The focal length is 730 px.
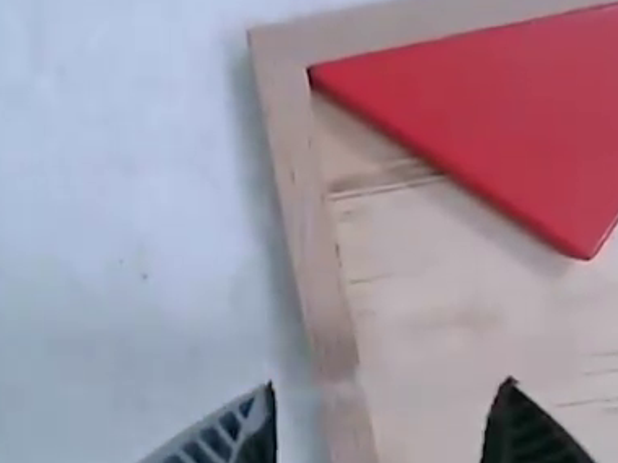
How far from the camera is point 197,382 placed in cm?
15.5

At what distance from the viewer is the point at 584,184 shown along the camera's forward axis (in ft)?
0.48

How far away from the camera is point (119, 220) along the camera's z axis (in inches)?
6.11

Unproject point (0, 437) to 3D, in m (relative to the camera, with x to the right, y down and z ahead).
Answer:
(-0.066, 0.044, 0.156)

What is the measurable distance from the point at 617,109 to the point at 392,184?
0.05 m

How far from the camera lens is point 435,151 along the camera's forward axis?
14.7 cm

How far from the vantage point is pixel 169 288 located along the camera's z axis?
0.15m

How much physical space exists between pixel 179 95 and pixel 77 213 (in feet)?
0.11

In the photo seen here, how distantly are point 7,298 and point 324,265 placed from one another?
6.8 centimetres

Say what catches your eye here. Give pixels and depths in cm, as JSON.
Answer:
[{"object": "red triangle", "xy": [560, 101], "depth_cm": 14.7}]

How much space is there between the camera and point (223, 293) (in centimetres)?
15.5

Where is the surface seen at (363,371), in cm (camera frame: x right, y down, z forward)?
(1.2, 3.0, 15.4)

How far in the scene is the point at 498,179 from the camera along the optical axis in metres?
0.15

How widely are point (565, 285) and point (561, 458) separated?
0.183 feet

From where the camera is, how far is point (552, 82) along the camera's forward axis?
0.15 meters
